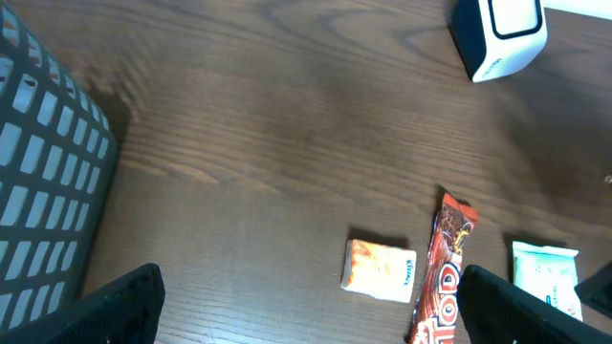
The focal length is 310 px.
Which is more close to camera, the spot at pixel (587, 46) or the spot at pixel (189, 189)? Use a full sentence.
Of the spot at pixel (587, 46) and the spot at pixel (189, 189), the camera is closer to the spot at pixel (189, 189).
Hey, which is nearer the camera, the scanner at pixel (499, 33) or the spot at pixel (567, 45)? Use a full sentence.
Between the scanner at pixel (499, 33) and the spot at pixel (567, 45), the lens is nearest to the scanner at pixel (499, 33).
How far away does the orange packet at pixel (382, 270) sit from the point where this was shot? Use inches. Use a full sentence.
The camera sees the orange packet at pixel (382, 270) at a depth of 12.9 inches.
